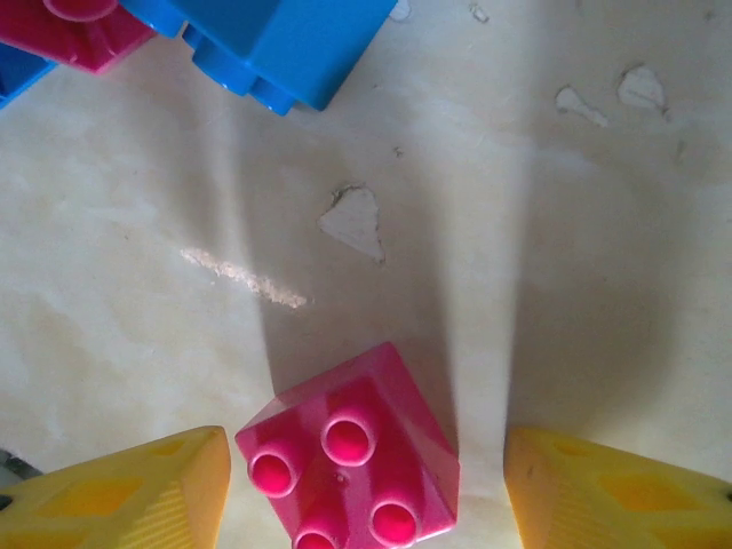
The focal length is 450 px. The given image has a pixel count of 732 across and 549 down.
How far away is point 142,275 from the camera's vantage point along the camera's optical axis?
0.351ft

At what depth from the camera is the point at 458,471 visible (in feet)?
0.295

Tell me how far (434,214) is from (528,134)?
0.023 meters

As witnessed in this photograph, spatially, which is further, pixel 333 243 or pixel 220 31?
pixel 333 243

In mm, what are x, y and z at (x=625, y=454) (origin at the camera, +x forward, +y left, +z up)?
(76, -44, -30)

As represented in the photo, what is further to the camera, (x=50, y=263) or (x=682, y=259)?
(x=50, y=263)

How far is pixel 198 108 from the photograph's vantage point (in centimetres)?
9.7

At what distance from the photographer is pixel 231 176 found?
9.8 centimetres

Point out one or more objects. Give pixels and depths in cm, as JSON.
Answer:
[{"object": "magenta brick", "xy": [349, 463], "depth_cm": 7.3}]

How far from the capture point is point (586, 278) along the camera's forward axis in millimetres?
84

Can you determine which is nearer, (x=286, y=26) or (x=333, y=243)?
(x=286, y=26)

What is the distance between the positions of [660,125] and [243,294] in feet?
0.288

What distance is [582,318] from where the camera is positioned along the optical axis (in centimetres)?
8.5

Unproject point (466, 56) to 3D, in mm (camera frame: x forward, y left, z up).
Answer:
(83, -19, 42)

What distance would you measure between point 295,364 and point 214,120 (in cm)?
5.6

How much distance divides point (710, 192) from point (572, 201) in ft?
0.074

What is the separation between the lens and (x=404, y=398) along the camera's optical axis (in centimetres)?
8.4

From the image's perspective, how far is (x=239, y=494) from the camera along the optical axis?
0.109m
